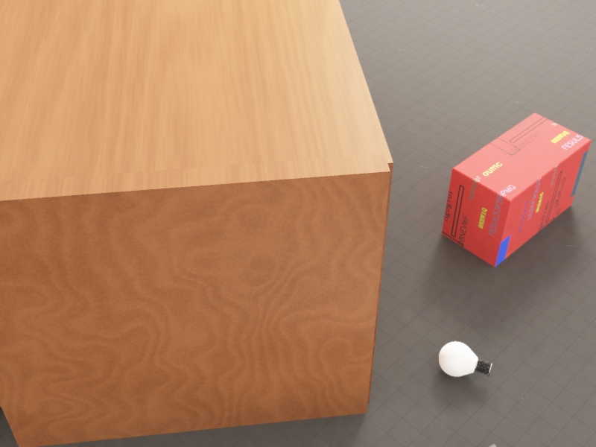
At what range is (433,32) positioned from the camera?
41.14 inches

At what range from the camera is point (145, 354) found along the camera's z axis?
527mm

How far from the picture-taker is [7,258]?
1.493ft

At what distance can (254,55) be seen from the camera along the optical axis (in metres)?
0.541

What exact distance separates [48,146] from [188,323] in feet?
0.468

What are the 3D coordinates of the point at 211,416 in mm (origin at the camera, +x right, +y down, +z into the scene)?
(-64, 144, 584)

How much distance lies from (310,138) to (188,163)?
2.93 inches

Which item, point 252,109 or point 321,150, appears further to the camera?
point 252,109

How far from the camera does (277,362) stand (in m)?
0.550

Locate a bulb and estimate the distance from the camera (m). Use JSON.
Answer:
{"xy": [461, 360], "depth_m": 0.612}

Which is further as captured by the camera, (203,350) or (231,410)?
(231,410)

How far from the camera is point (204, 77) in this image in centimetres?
52.0

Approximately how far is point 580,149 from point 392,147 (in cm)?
20.7

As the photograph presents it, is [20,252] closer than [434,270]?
Yes

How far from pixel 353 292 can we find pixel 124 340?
6.05 inches

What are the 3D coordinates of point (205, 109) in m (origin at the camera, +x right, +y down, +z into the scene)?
(-0.058, -0.071, 0.492)

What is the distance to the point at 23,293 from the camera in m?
0.476

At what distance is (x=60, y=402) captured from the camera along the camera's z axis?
55.1 cm
